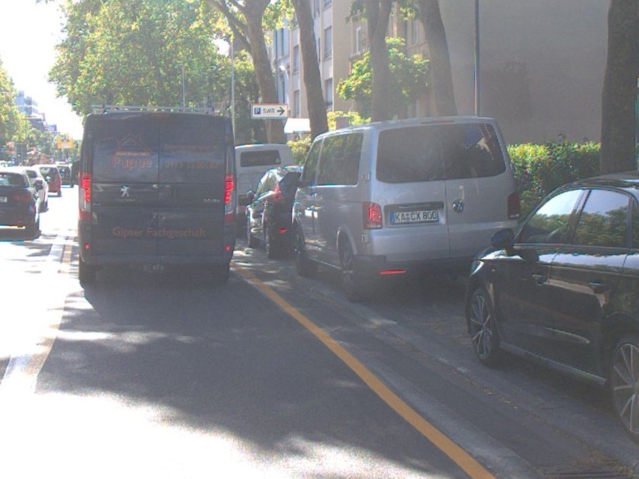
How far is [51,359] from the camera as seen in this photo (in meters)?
8.73

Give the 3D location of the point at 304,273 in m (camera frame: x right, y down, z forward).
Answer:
(-0.22, 0.46, 15.63)

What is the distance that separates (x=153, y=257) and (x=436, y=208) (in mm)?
3645

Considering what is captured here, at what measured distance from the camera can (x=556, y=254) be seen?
7.32 m

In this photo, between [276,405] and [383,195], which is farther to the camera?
[383,195]

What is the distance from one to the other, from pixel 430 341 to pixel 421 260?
2180 mm

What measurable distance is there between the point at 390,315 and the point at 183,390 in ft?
13.9

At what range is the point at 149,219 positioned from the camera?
13.6 meters

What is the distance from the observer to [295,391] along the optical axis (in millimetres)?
7730

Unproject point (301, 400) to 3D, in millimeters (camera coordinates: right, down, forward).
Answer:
(-129, 1020, 7430)

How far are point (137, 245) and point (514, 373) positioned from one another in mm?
6482

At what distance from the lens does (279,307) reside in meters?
12.3

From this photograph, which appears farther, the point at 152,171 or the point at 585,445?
the point at 152,171

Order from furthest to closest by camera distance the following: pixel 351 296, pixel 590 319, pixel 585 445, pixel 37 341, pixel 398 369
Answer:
pixel 351 296, pixel 37 341, pixel 398 369, pixel 590 319, pixel 585 445

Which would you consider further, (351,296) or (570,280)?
(351,296)

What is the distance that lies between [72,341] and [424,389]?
338 centimetres

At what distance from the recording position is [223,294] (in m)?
13.5

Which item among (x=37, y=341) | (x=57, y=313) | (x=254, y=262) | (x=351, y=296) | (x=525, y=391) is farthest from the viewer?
(x=254, y=262)

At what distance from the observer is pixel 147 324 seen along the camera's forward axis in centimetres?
1077

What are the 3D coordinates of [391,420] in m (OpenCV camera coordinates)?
(0.45, 1.07, 7.00)

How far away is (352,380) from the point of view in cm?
819

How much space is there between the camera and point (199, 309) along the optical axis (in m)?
12.2

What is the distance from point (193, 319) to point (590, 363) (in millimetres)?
5051
